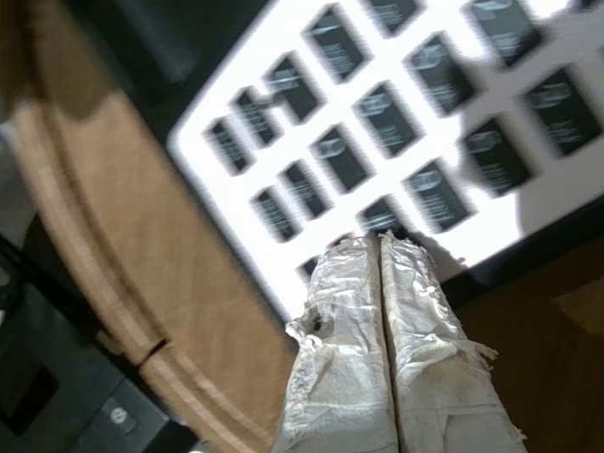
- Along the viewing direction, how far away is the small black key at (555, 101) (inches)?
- I'd say 4.1 in.
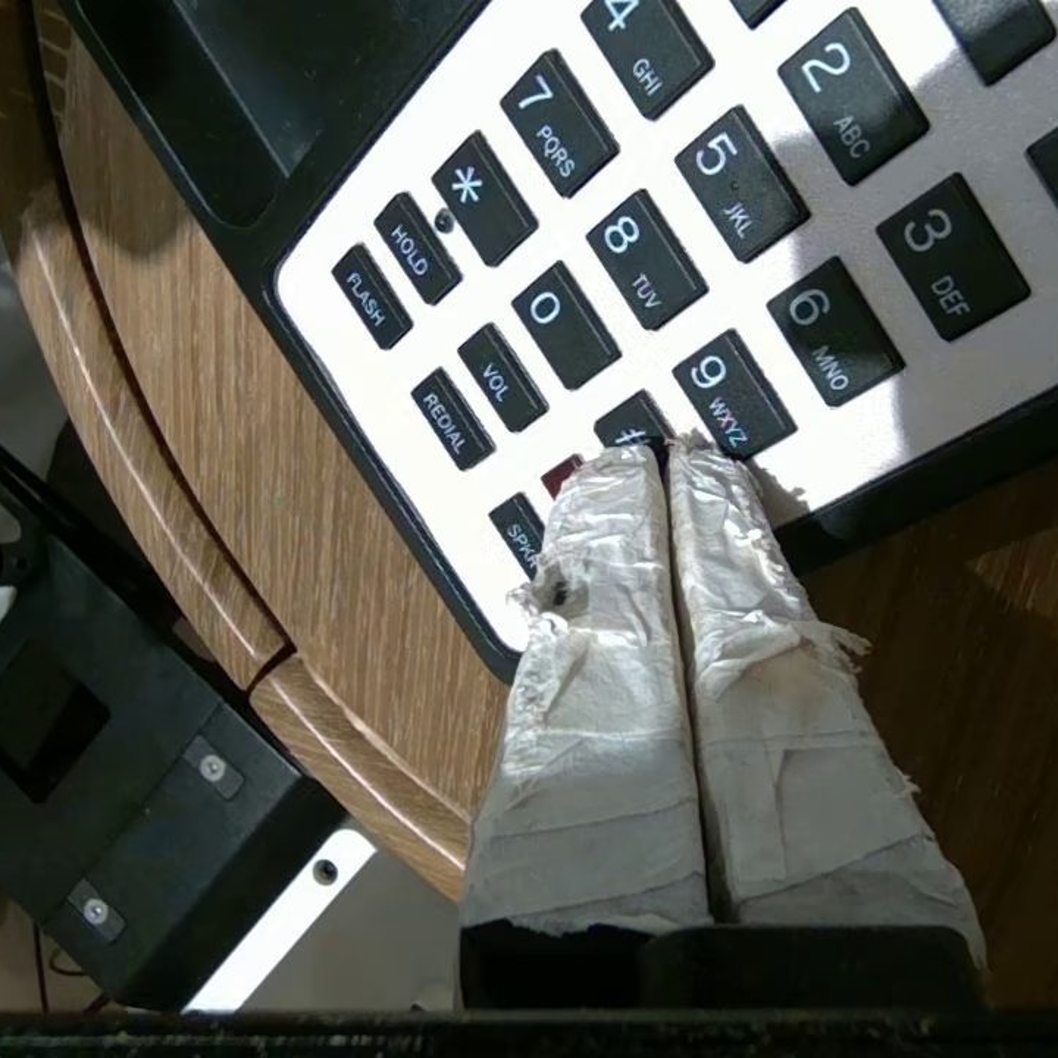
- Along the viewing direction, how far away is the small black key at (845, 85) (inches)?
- I'd say 4.1 in.
